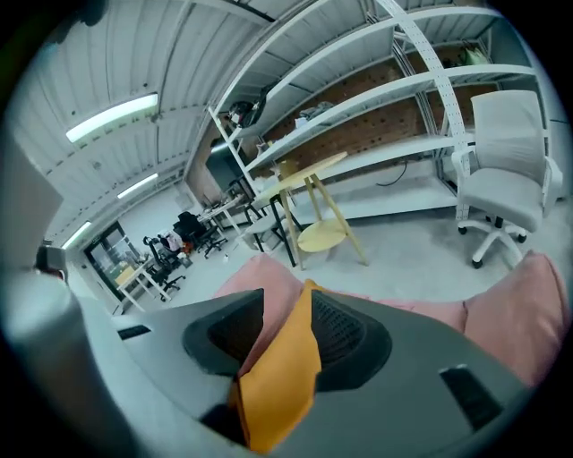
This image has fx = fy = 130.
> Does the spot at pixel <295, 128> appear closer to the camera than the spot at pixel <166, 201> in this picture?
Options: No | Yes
Yes
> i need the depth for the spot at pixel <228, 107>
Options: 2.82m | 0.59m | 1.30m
1.30m
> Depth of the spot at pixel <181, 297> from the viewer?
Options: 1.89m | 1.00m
1.89m
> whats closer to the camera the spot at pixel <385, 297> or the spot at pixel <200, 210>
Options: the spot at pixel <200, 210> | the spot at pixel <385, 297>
the spot at pixel <385, 297>
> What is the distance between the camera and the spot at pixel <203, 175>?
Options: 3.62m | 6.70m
3.62m
